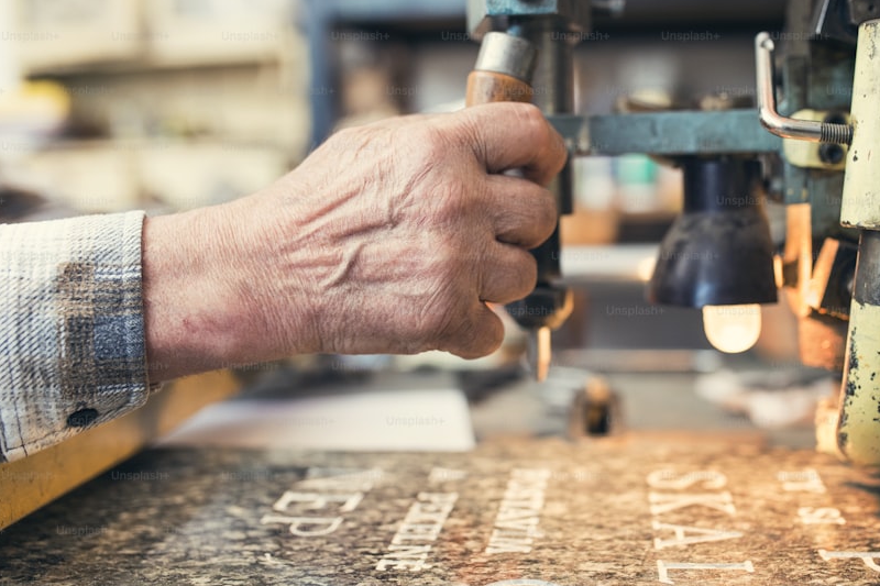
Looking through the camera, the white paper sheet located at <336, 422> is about 79.2 cm away.
